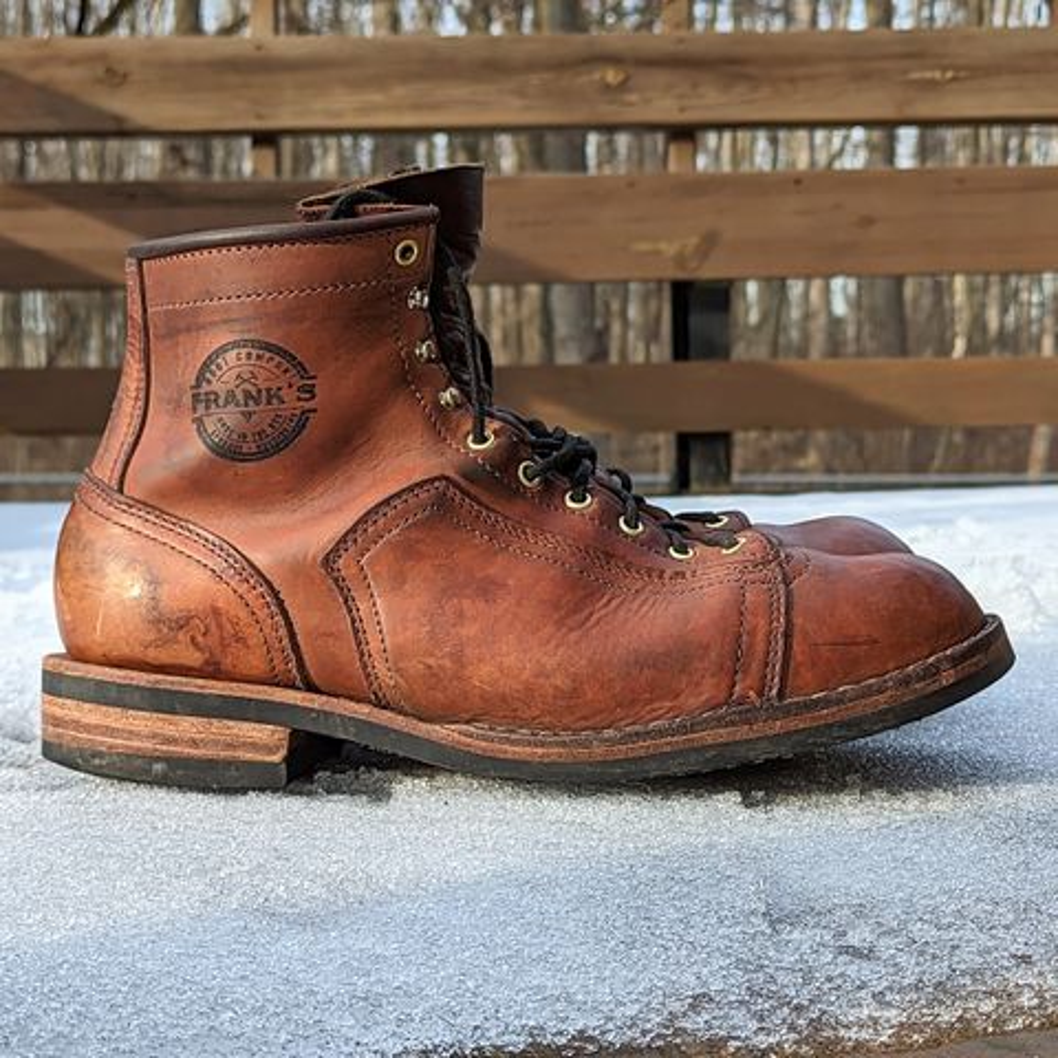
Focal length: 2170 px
how far is it the boot toe cap at pixel (869, 618) to the boot sole at pixel (320, 724)
Answer:
About 0.176 m.
Looking at this photo, what's the depth of the brown leather boot at pixel (428, 554)?
Answer:
About 0.685 m.
Depth reading at the spot at pixel (466, 217)?
Answer:
About 0.739 m.
Estimate the distance between the camera and the boot toe cap at pixel (869, 618).
Answer:
About 0.669 m.
Distance between the boot shaft at pixel (265, 362) and the brown leather boot at pixel (428, 554) please
Answer:
About 0.082 m.
What depth does the camera see the leather midsole at pixel (521, 743) at?
Answer:
About 0.674 m.
Along the viewing direction, how far away is the boot sole at pixel (320, 724)?
Answer:
About 0.689 m.
What is the Euclidean distance between the spot at pixel (494, 772) and the leather midsole at pixel (521, 743)?
Answer:
About 0.013 m.
